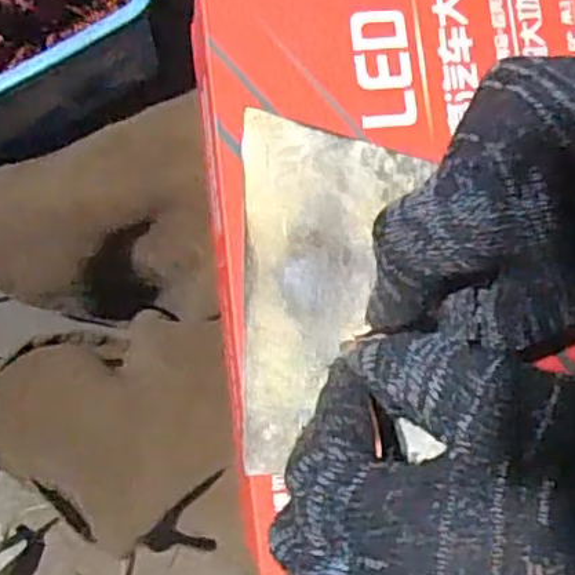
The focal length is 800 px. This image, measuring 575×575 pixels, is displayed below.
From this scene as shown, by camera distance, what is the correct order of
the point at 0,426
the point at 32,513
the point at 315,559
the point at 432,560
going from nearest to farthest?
the point at 432,560, the point at 315,559, the point at 0,426, the point at 32,513

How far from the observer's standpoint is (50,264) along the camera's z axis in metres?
0.577

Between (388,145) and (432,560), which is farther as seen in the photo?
(388,145)

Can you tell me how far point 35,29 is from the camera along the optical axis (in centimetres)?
66.7

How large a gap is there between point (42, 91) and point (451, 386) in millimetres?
586

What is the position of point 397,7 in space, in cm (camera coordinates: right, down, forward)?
(4.0, -10.1, 28.3)

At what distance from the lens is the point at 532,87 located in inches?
8.72

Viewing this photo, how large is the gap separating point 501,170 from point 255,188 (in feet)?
0.294

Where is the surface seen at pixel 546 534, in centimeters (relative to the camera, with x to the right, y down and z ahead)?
(6.3, 6.0, 19.9)

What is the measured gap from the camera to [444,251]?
0.220 m

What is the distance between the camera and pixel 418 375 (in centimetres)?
23.4

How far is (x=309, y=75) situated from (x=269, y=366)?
102 mm

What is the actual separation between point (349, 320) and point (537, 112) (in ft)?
0.306

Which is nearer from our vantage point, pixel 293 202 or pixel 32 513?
pixel 293 202

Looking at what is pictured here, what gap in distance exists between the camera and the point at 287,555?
0.233 meters

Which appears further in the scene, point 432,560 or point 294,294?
point 294,294

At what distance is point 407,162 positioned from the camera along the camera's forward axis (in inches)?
10.95

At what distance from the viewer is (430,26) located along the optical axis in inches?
11.20

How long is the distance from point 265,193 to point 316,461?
0.305 ft

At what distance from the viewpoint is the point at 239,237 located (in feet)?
0.890

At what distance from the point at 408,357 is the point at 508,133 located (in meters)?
0.071

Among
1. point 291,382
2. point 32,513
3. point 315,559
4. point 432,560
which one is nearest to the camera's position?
point 432,560

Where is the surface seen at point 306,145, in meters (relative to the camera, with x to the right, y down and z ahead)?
(0.007, -0.049, 0.274)
